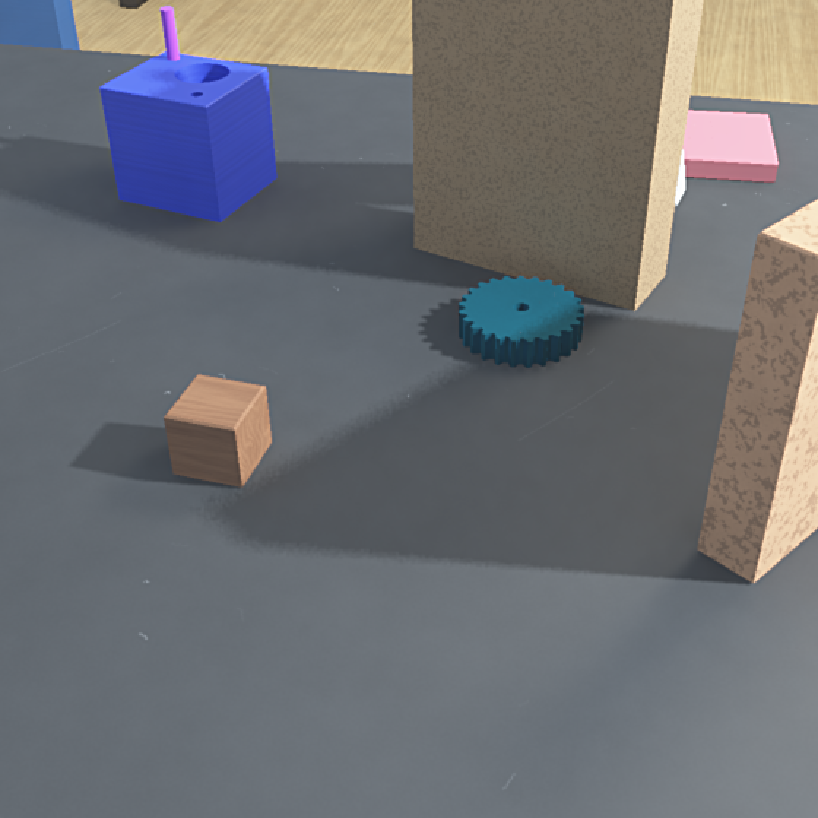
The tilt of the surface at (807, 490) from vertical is 0°.
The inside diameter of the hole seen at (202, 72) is 2.9 centimetres.
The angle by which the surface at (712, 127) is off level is 0°.
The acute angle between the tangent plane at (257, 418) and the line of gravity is 0°.
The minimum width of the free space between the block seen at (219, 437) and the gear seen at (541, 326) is 10.0 centimetres.
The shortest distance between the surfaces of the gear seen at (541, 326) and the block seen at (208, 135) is 15.4 centimetres.
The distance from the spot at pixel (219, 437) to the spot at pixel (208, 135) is 21.4 centimetres.
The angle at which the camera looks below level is 37°.
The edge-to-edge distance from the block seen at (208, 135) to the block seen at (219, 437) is 17.7 centimetres.
